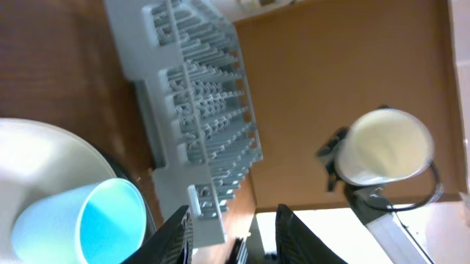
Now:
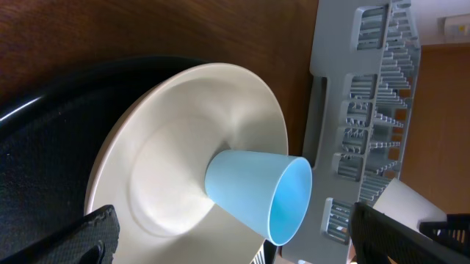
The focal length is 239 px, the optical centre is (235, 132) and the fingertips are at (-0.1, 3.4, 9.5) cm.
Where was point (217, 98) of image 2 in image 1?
out of view
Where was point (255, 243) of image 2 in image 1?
out of view
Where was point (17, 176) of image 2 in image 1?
out of view
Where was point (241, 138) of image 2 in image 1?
[55, 180]
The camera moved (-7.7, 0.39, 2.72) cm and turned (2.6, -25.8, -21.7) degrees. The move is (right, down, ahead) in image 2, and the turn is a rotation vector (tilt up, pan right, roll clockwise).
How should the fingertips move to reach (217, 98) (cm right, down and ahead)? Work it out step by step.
Same point in image 1: out of view, so can't triangulate
Depth by eye: about 22.7 cm
Right of the camera = (x - centre x) * depth / focal length = (217 - 235) * 22.7 / 239 = -1.7 cm
Down from the camera = (y - centre y) * depth / focal length = (98 - 132) * 22.7 / 239 = -3.2 cm
From the fingertips = (right, down, depth) - fingertips = (-1.7, -3.2, 22.7) - (-0.1, 3.4, 9.5) = (-1.6, -6.6, 13.2) cm
Is that point where the fingertips would close? no
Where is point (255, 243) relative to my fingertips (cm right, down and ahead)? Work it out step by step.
Same point in image 1: out of view, so can't triangulate
Depth by eye: about 25.5 cm
Right of the camera: about 2.2 cm
Down from the camera: about 12.0 cm
From the fingertips = (right, down, depth) - fingertips = (2.2, 12.0, 25.5) - (-0.1, 3.4, 9.5) = (2.3, 8.6, 16.0) cm
Is that point where the fingertips would close? no
